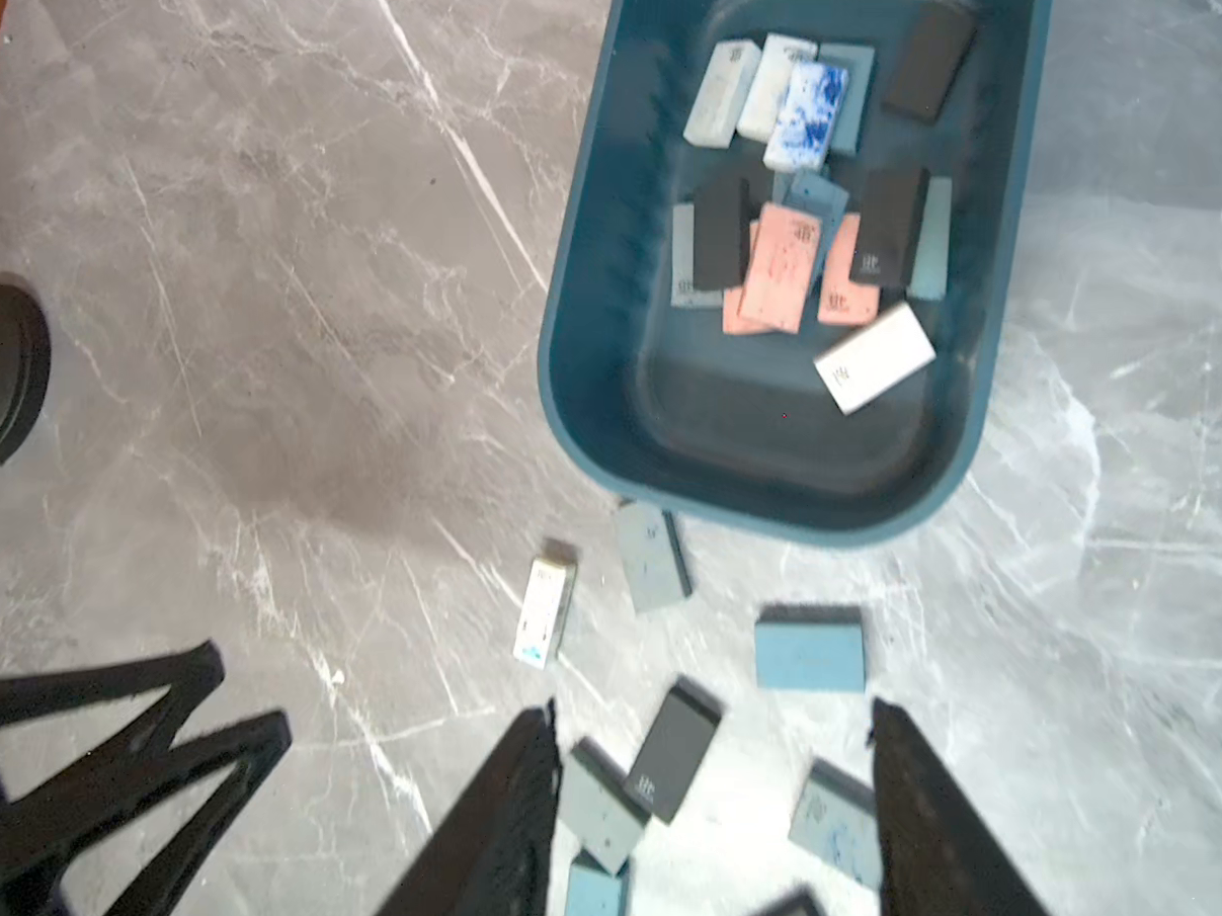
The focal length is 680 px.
1. To lose sight of the black eraser located at <940, 35> as quickly as possible by panning, which way should the camera go, right or left?
Left.
2. Scanning the photo from top to bottom, which of the pink eraser located at <791, 234> or the black eraser located at <940, 35> would you reach first?
The black eraser.
